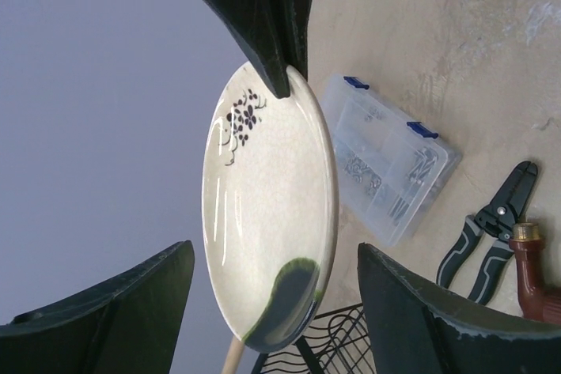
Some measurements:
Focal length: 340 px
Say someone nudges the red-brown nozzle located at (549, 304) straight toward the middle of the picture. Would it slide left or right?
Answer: left
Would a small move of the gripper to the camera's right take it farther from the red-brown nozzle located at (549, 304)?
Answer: no
